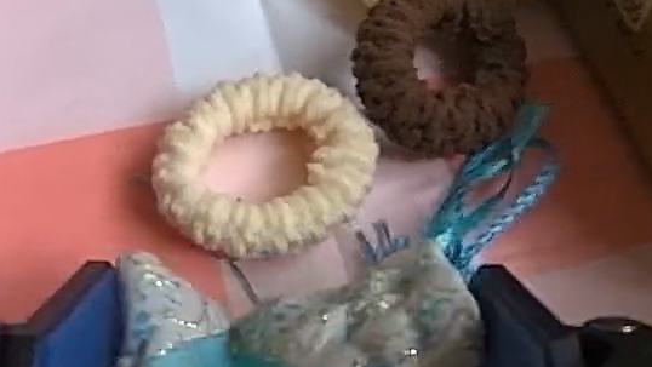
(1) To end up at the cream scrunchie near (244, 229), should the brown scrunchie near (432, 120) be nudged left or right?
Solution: left
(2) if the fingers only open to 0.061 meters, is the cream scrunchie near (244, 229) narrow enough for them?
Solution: yes
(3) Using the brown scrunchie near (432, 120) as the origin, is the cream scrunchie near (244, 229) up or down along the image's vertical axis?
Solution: down
